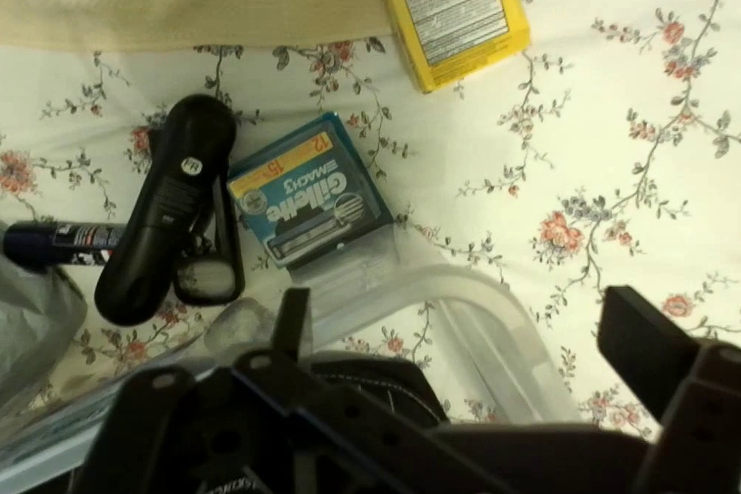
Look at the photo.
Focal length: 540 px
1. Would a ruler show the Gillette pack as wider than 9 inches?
No
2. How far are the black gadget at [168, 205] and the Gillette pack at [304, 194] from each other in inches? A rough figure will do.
4
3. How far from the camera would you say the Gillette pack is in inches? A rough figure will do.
16
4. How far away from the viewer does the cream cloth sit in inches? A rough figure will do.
15
